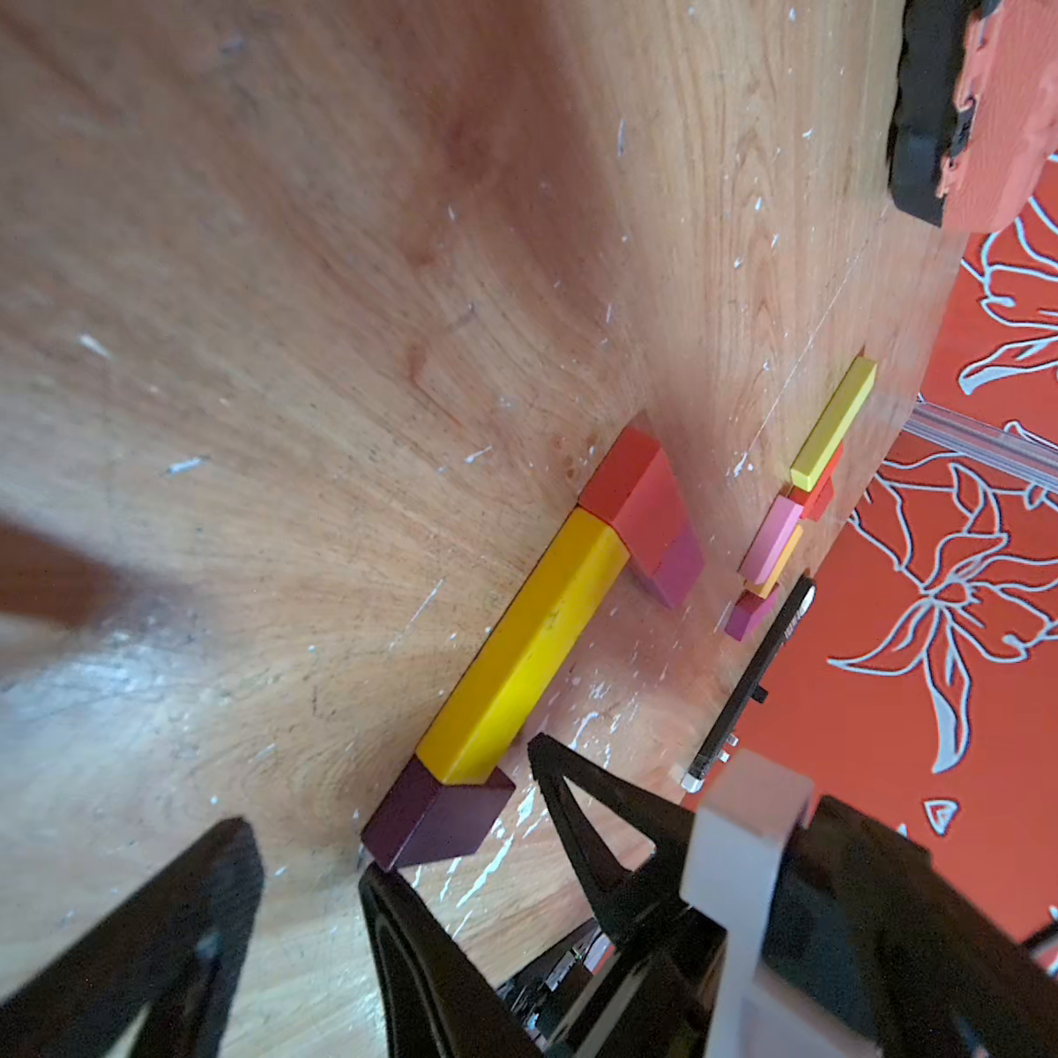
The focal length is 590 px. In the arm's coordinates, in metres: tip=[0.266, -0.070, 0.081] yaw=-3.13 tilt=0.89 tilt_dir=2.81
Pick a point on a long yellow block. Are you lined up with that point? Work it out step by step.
Long yellow block: pixel (502, 685)
Where the gripper would land if it went straight down: (311, 623)
Gap right in the picture ≈ 0.042 m
Gap up in the picture ≈ -0.060 m
Picture right, in the arm's axes = (cos(yaw), sin(yaw)) = (cos(-3.13), sin(-3.13)) = (-1.000, -0.012)
Picture up, in the arm's axes = (-sin(yaw), cos(yaw)) = (0.012, -1.000)
Move = gap right × picture right + gap up × picture up = 0.042 × (-1.000, -0.012) + (-0.060) × (0.012, -1.000) = (-0.043, 0.059) m
Goal = tip + move = (0.266, -0.070) + (-0.043, 0.059) = (0.223, -0.011) m
Length of the move = √((-0.043)² + 0.059²) = 0.073 m
Lined up (within 0.02 m)? 0.073 ≥ 0.02, so no
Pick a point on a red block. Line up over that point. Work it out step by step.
Red block: pixel (632, 494)
Where the gripper would land if it went straight down: (311, 623)
Gap right in the picture ≈ 0.101 m
Gap up in the picture ≈ -0.023 m (measured in the arm's xy plane; from this camera angle, the point appears above the landing spot)
Picture right, in the arm's axes = (cos(yaw), sin(yaw)) = (cos(-3.13), sin(-3.13)) = (-1.000, -0.012)
Picture up, in the arm's axes = (-sin(yaw), cos(yaw)) = (0.012, -1.000)
Move = gap right × picture right + gap up × picture up = 0.101 × (-1.000, -0.012) + (-0.023) × (0.012, -1.000) = (-0.101, 0.022) m
Goal = tip + move = (0.266, -0.070) + (-0.101, 0.022) = (0.165, -0.048) m
Length of the move = √((-0.101)² + 0.022²) = 0.103 m
Lined up before moving (within 0.02 m)? 0.103 ≥ 0.02, so no
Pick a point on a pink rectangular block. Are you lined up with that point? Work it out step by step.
Pink rectangular block: pixel (778, 523)
Where the gripper would land if it went straight down: (311, 623)
Gap right in the picture ≈ 0.306 m
Gap up in the picture ≈ -0.183 m (measured in the arm's xy plane; from this camera angle, the point appears above the landing spot)
Picture right, in the arm's axes = (cos(yaw), sin(yaw)) = (cos(-3.13), sin(-3.13)) = (-1.000, -0.012)
Picture up, in the arm's axes = (-sin(yaw), cos(yaw)) = (0.012, -1.000)
Move = gap right × picture right + gap up × picture up = 0.306 × (-1.000, -0.012) + (-0.183) × (0.012, -1.000) = (-0.308, 0.179) m
Goal = tip + move = (0.266, -0.070) + (-0.308, 0.179) = (-0.042, 0.109) m
Length of the move = √((-0.308)² + 0.179²) = 0.356 m
Lined up (within 0.02 m)? 0.356 ≥ 0.02, so no
